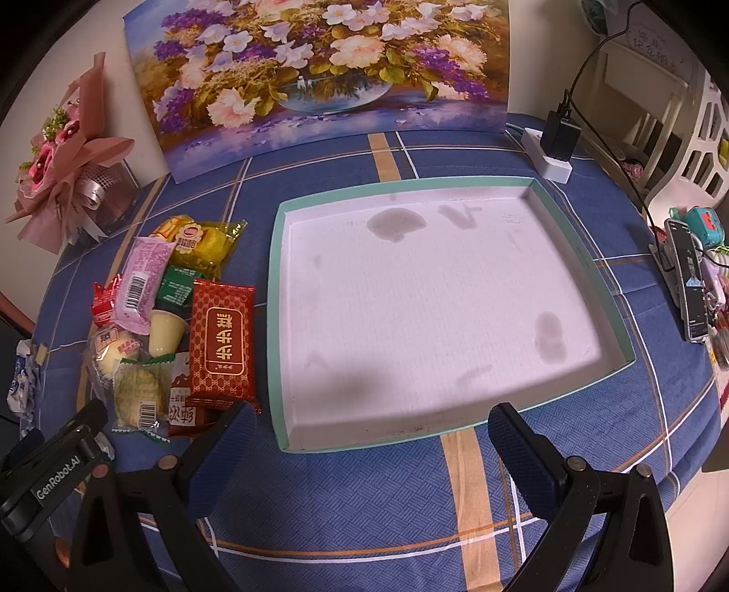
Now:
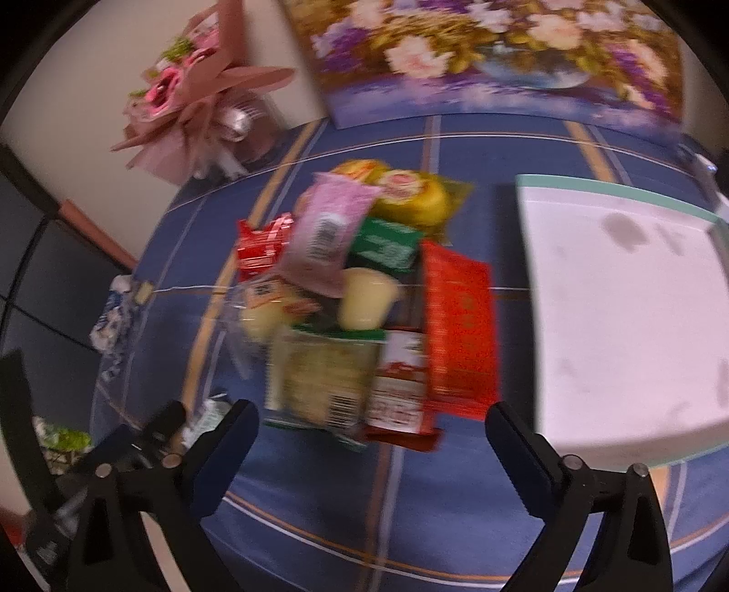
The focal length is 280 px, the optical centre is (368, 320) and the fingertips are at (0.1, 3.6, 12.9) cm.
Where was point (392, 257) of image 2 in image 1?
[181, 296]
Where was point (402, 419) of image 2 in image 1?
[186, 417]
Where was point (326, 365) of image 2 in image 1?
[137, 383]
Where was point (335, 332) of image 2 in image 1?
[149, 360]
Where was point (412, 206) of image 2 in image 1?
[195, 252]
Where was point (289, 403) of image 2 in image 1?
[119, 414]
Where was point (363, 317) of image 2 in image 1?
[157, 347]
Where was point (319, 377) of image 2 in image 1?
[133, 393]
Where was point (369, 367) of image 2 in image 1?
[162, 381]
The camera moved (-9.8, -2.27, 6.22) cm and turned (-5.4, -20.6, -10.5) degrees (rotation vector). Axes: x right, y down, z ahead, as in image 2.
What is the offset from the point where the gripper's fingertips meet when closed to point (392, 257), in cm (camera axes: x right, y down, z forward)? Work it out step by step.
Same point in image 1: (181, 296)
Lens distortion: too large to triangulate
Estimated depth ≈ 20.1 cm
Right of the camera = (x - centre x) × depth / focal length = (392 - 368) × 20.1 / 280 = 1.7 cm
Down from the camera = (y - centre y) × depth / focal length = (257 - 320) × 20.1 / 280 = -4.5 cm
From the fingertips = (right, down, depth) - fingertips = (1.7, -4.5, 20.1) - (0.1, 3.6, 12.9) = (1.6, -8.1, 7.2) cm
Between the fingers? no
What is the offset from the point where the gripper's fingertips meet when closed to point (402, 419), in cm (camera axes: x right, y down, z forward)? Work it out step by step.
Same point in image 1: (186, 417)
Lens distortion: too large to triangulate
Estimated depth ≈ 15.4 cm
Right of the camera ≈ 1.9 cm
Down from the camera ≈ 5.7 cm
From the fingertips = (right, down, depth) - fingertips = (1.9, 5.7, 15.4) - (0.1, 3.6, 12.9) = (1.8, 2.1, 2.5) cm
Between the fingers? no
